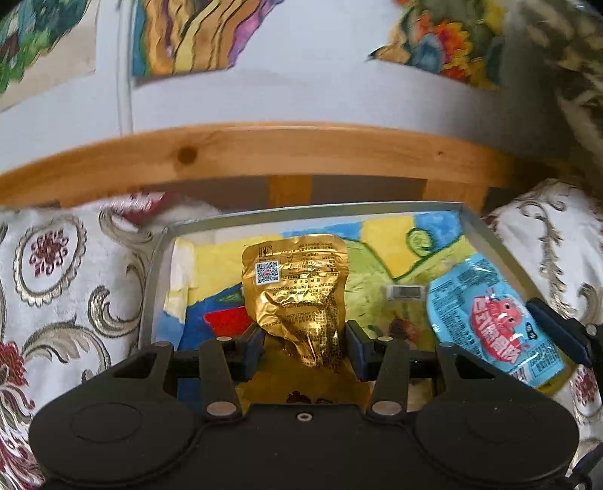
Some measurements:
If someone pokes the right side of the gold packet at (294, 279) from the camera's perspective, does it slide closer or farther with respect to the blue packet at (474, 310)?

Farther

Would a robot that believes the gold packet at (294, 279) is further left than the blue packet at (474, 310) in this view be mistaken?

No

